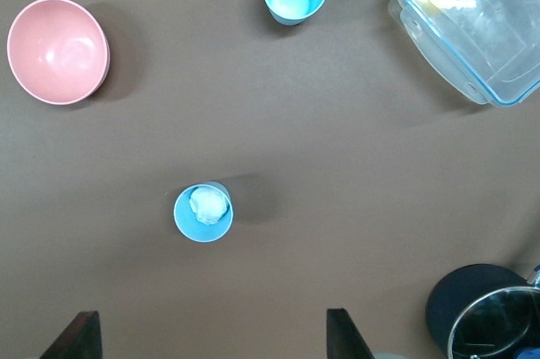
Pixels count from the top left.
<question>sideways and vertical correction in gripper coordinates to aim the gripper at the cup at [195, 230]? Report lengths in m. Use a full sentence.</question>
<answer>The sideways and vertical offset from the gripper's axis to the cup at [195, 230] is 0.050m to the left and 0.062m down.</answer>
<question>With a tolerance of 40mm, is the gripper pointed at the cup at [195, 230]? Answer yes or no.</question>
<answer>no</answer>
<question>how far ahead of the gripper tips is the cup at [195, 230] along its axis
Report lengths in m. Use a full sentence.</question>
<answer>The forward distance from the fingertips along the approach axis to the cup at [195, 230] is 0.375m.</answer>
